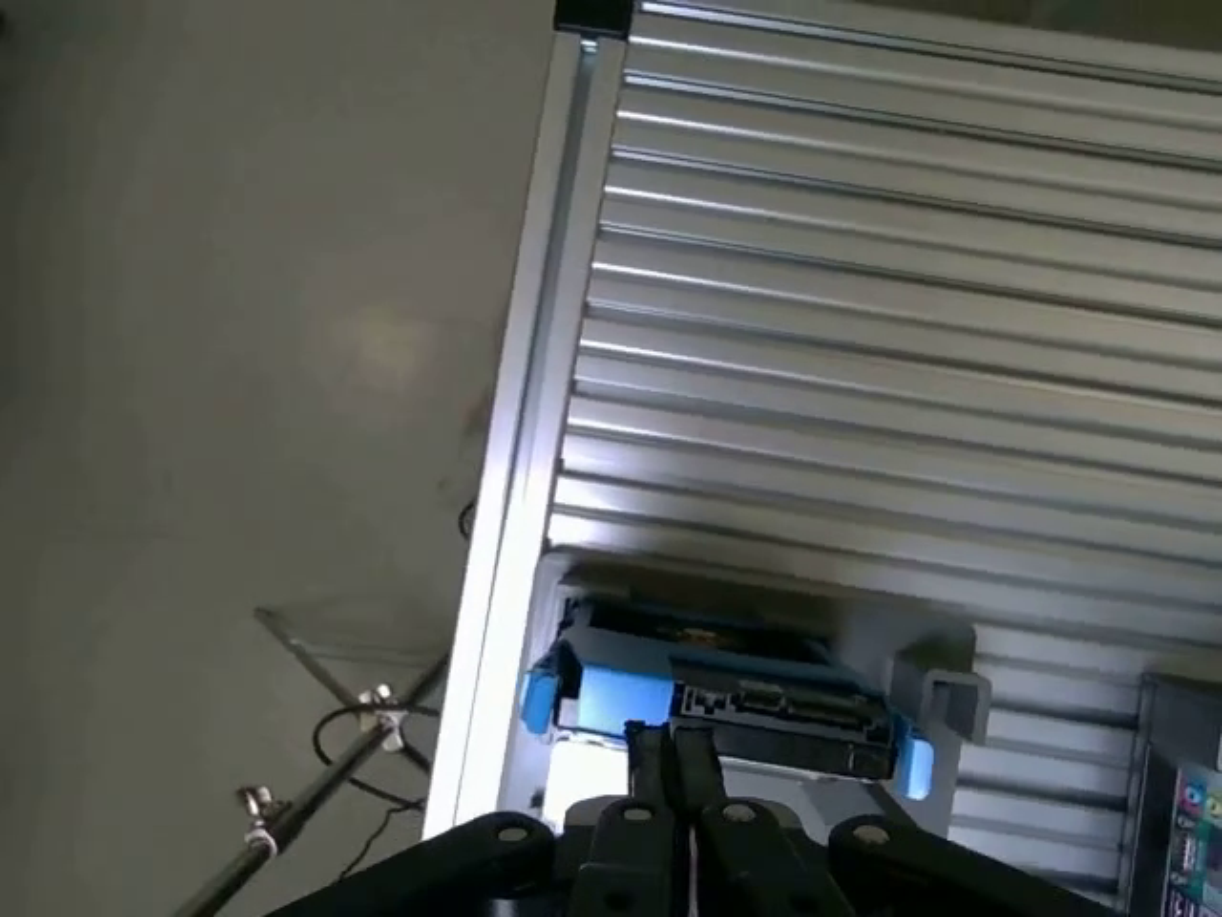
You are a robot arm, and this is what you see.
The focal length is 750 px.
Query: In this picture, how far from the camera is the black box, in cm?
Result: about 33.6 cm
